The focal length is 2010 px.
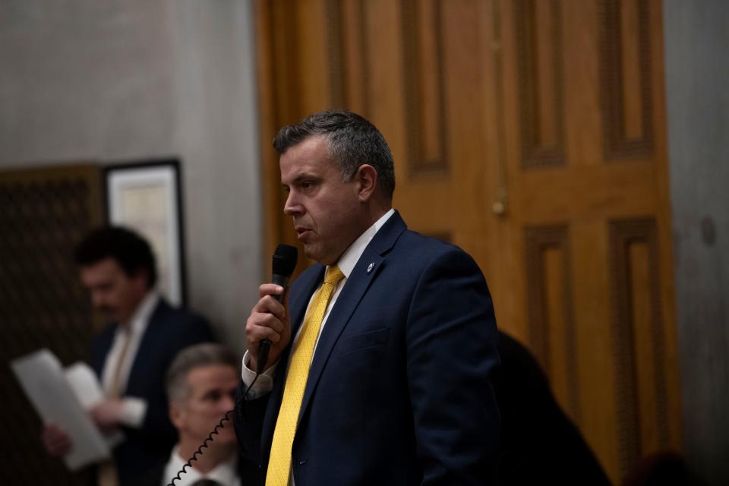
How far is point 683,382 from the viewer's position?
23.7ft

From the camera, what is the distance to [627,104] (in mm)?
7746

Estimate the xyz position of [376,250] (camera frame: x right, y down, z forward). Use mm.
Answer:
(25, 17, 4293)

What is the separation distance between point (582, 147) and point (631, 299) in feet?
2.14

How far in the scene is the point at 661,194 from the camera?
7.48 m

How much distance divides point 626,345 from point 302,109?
229 centimetres

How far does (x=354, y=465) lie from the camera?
3955 millimetres

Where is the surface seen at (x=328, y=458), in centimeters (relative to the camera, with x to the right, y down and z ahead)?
(-7, 43, 401)

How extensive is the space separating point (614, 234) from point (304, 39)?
7.23 ft

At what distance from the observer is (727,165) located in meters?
7.00

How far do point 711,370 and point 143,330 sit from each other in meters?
2.70

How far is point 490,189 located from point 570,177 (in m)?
0.46

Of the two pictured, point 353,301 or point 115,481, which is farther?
point 115,481

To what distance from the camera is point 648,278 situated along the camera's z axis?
25.0ft

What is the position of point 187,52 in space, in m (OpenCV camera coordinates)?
(-0.84, -0.90, 9.48)

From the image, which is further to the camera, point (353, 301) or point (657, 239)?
point (657, 239)

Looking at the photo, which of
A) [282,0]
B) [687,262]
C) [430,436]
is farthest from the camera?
[282,0]

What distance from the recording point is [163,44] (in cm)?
965

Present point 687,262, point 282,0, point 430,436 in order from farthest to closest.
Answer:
point 282,0 → point 687,262 → point 430,436

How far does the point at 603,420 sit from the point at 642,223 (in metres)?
0.79

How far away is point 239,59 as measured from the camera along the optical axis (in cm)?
925

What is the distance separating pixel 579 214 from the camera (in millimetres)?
7902
